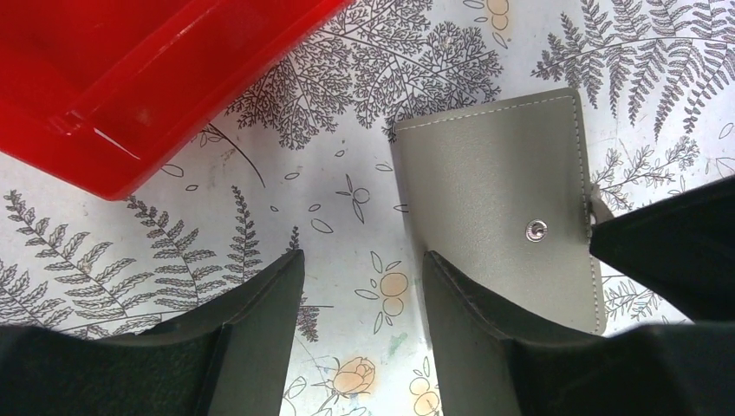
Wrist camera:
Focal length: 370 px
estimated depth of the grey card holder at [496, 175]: 15.0 cm.
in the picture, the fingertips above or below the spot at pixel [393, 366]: Above.
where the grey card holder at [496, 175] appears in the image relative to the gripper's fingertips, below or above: Above.
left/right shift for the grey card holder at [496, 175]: 5.3 cm right.
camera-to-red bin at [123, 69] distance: 9.2 cm.
